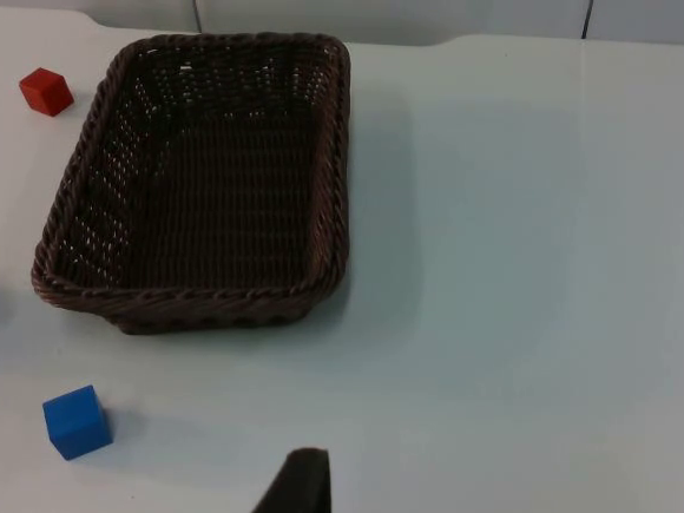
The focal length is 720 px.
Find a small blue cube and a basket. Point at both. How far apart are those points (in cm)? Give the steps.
Small blue cube: at (74, 418), depth ≈ 41.8 cm
Basket: at (198, 217), depth ≈ 55.3 cm
Gap in the image plane ≈ 13.8 cm
Depth gap = 55.3 - 41.8 = 13.5 cm
Straight-line distance = √(gap in the image plane² + depth gap²) = √(13.8² + 13.5²) = 19.3 cm
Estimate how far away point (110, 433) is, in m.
0.437
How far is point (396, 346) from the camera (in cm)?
47.7
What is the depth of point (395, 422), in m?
0.439
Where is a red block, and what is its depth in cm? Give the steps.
Position in the image: (46, 91)
Opposite edges: (28, 104), (64, 80)
Size in the image = √((64 - 28)² + (104 - 80)²) = 43 px
True size ≈ 4.0 cm
Distance = focal length × true size / size in the image = 720 × 4.0 / 43 = 67.0 cm
